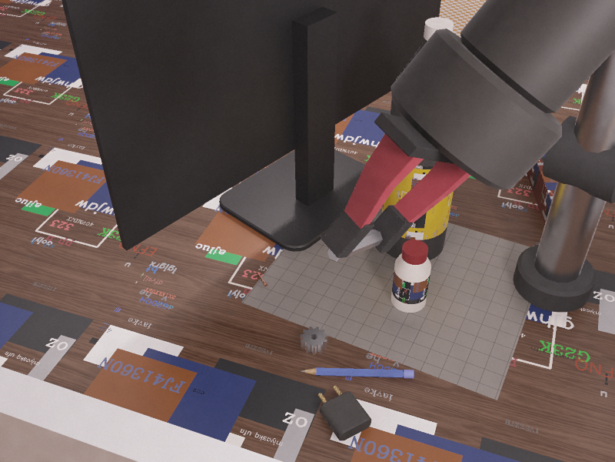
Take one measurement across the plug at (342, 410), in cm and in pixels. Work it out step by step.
True size ≈ 3.8 cm
Edge pixels: (327, 421), (357, 401)
Size in the image = √((357 − 327)² + (421 − 401)²) = 36 px
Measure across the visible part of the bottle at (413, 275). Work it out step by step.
True size ≈ 4.2 cm
Edge pixels: (393, 273), (429, 278)
Size in the image = √((429 − 393)² + (278 − 273)²) = 36 px
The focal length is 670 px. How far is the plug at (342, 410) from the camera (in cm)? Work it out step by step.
Depth = focal length × true size / size in the image = 670 × 3.8 / 36 = 70.7 cm
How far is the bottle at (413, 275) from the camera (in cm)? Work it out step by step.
Depth = focal length × true size / size in the image = 670 × 4.2 / 36 = 78.2 cm
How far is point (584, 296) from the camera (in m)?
0.812
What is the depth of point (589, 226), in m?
0.758
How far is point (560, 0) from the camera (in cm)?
28.4
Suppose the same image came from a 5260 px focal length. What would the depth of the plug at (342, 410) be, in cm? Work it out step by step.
Depth = focal length × true size / size in the image = 5260 × 3.8 / 36 = 555.2 cm
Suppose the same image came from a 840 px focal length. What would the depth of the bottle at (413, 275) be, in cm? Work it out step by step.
Depth = focal length × true size / size in the image = 840 × 4.2 / 36 = 98.0 cm
